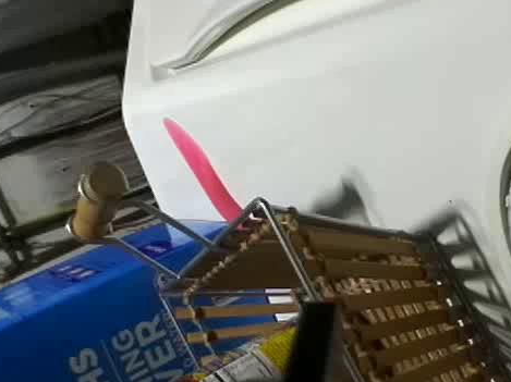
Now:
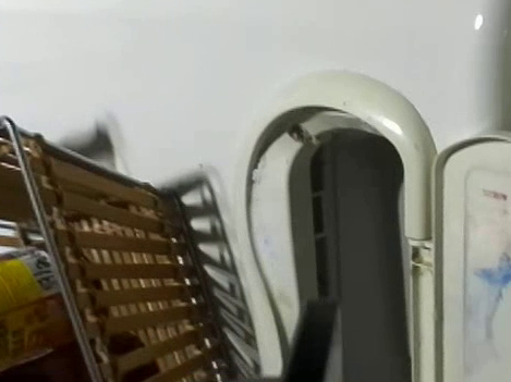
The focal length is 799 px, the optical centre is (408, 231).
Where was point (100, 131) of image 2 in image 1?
[347, 186]
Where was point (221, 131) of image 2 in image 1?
[464, 161]
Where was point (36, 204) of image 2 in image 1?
[301, 275]
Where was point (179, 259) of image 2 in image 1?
[447, 302]
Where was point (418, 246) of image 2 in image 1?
out of view
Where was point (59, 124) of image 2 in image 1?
[309, 188]
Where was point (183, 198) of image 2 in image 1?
[439, 238]
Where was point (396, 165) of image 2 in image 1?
out of view
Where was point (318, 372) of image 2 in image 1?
on the gripper
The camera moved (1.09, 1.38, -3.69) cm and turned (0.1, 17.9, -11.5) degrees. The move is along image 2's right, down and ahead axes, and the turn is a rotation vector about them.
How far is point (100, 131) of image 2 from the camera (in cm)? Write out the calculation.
In image 1: (347, 186)
Lens distortion: small
Without the rotation = (347, 186) rotated by (-0.1, -17.9, 11.5) degrees = (94, 146)
Parallax in y = 146 - 131 = 15 px
Pixels from centre = 146 - 231 = -85 px
Depth = (focal length × move down - pixels from centre × move ahead) / parallax = (799 × 1.38 - (-85) × (-3.69)) / 15 = (1102.62 - 313.65) / 15 = 788.97 / 15 = 52.6 cm
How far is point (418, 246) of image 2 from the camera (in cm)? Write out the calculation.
In image 1: out of view, so can't triangulate
Depth ≈ 36.8 cm
